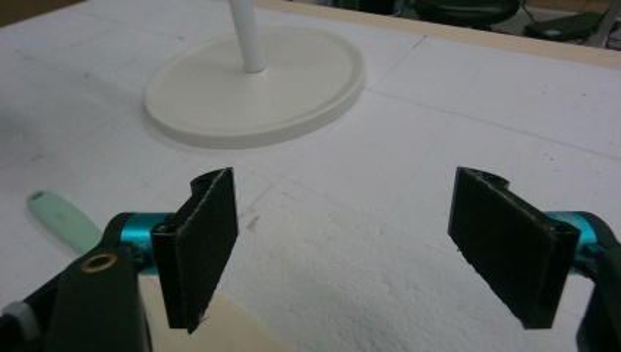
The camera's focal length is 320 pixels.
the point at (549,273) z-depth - 3 inches
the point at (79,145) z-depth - 10 inches
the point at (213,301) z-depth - 6 inches
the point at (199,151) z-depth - 9 inches
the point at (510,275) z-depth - 3 inches
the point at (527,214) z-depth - 3 inches
